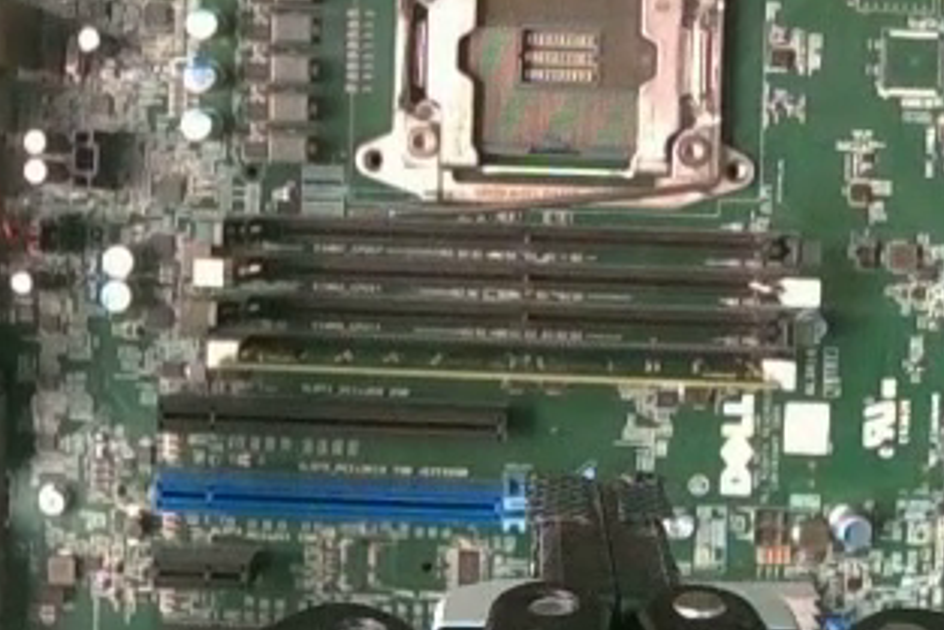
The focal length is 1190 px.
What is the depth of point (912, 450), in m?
0.316
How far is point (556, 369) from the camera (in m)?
0.315
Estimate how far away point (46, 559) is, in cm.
31.8
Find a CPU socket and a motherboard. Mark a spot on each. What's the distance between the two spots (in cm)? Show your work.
CPU socket: pixel (562, 37), depth ≈ 31.4 cm
Motherboard: pixel (496, 131), depth ≈ 31.3 cm
Offset in the image plane ≈ 3.0 cm
Depth offset = 31.4 − 31.3 = 0.1 cm
Total distance = √(offset in the image plane² + depth offset²) = √(3.0² + 0.1²) = 3.0 cm
